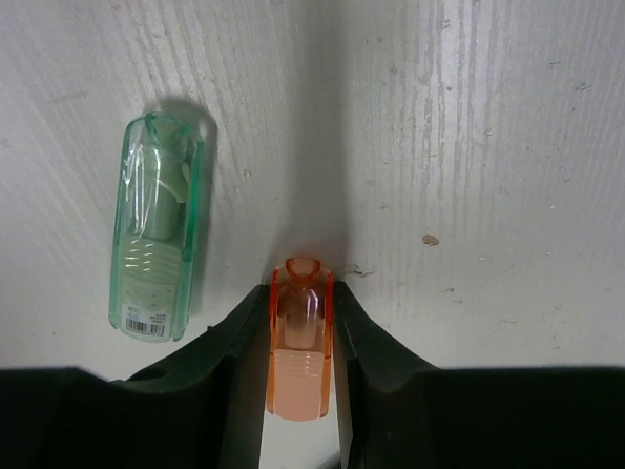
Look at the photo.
- which is nearer, the point at x=18, y=325 or the point at x=290, y=261
- The point at x=290, y=261
- Check whether the point at x=581, y=334 lies at a greater depth than the point at x=312, y=21. (yes/no)
- Yes
- From where this photo was taken, how far away is the point at x=193, y=271? Report lengths in millimetres.
- ~146 mm
- closer one? the point at x=504, y=250 / the point at x=14, y=311
- The point at x=504, y=250
- Report the point-to-point distance between the point at x=312, y=21 and the point at x=581, y=334. Report lengths in millimetres.
- ~150 mm
